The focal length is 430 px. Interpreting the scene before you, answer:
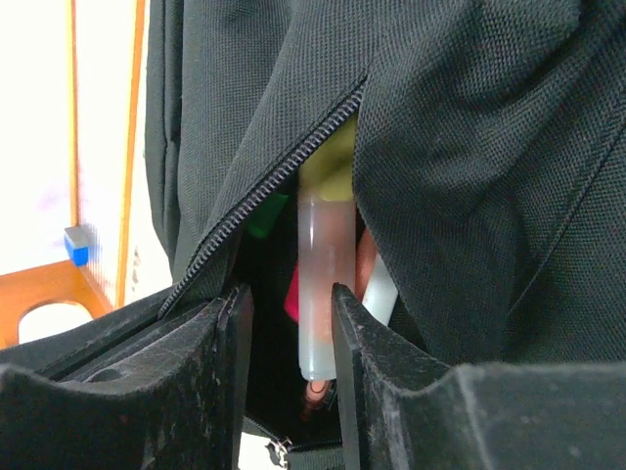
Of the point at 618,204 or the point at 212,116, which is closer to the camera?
the point at 618,204

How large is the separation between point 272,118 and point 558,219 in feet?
0.294

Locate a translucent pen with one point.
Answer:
(326, 284)

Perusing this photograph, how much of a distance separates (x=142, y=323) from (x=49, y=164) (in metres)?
0.589

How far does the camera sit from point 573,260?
0.430 ft

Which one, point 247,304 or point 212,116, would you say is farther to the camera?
point 212,116

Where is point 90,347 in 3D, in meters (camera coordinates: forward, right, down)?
(0.111, -0.059, 0.030)

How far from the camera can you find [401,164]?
0.366 ft

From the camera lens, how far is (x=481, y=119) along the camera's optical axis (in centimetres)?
10.9

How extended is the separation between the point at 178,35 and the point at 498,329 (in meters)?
0.198

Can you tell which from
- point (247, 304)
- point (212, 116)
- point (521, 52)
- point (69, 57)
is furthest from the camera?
point (69, 57)

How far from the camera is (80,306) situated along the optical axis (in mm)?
625

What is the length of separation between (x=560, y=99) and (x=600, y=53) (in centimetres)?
1.2

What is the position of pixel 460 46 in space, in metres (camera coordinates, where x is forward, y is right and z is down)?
(0.096, 0.033, -0.042)

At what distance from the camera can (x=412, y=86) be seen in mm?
99

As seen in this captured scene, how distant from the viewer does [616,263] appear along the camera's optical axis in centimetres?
12.4

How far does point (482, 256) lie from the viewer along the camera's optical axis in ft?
0.429

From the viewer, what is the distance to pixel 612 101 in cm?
10.5
